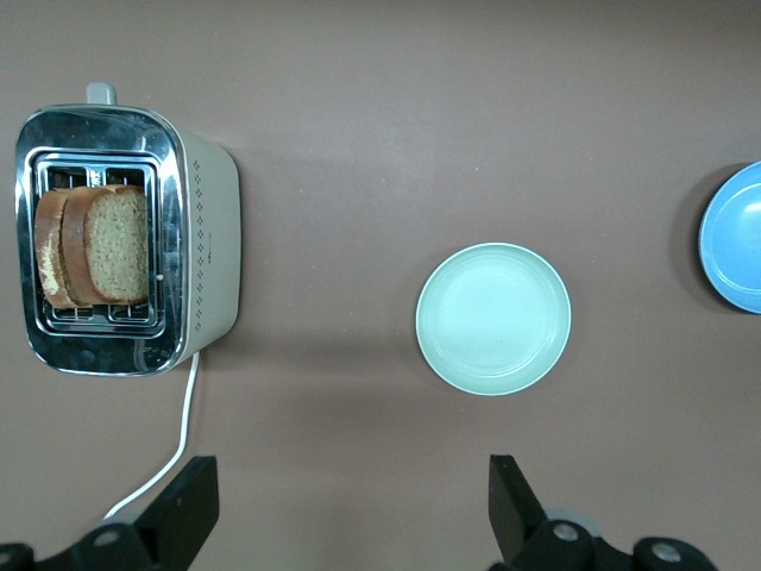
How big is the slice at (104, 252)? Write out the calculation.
Actual size: about 10.0 cm
Opposite edges: (103, 187), (105, 304)
Size in the image = sqrt((105 - 103)^2 + (304 - 187)^2) = 117 px
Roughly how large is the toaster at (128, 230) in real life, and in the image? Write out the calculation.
Actual size: about 24.3 cm
Opposite edges: (128, 107), (128, 375)
Size in the image = 375 - 107 = 268 px
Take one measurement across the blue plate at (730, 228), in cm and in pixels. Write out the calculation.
Actual size: about 15.6 cm
Opposite edges: (730, 179), (730, 301)
Size in the image = 301 - 179 = 122 px
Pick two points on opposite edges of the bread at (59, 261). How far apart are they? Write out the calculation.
Actual size: about 9.8 cm
Opposite edges: (49, 192), (66, 309)
Size in the image = sqrt((66 - 49)^2 + (309 - 192)^2) = 118 px
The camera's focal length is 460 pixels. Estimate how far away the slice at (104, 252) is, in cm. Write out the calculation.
Depth = focal length * actual size / size in the image = 460 * 10.0 / 117 = 39.3 cm
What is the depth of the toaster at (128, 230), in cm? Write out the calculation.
Depth = focal length * actual size / size in the image = 460 * 24.3 / 268 = 41.7 cm
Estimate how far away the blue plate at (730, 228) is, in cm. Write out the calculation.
Depth = focal length * actual size / size in the image = 460 * 15.6 / 122 = 58.8 cm
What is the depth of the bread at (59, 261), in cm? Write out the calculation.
Depth = focal length * actual size / size in the image = 460 * 9.8 / 118 = 38.2 cm
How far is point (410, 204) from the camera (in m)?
0.593
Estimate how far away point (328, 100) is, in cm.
57.6
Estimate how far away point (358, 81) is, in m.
0.573
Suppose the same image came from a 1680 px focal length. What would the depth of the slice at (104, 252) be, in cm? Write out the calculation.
Depth = focal length * actual size / size in the image = 1680 * 10.0 / 117 = 143.6 cm
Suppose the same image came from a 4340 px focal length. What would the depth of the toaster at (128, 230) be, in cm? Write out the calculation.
Depth = focal length * actual size / size in the image = 4340 * 24.3 / 268 = 393.5 cm
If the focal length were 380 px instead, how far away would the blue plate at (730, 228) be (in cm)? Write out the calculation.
Depth = focal length * actual size / size in the image = 380 * 15.6 / 122 = 48.6 cm
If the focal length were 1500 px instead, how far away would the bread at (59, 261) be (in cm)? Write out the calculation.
Depth = focal length * actual size / size in the image = 1500 * 9.8 / 118 = 124.6 cm
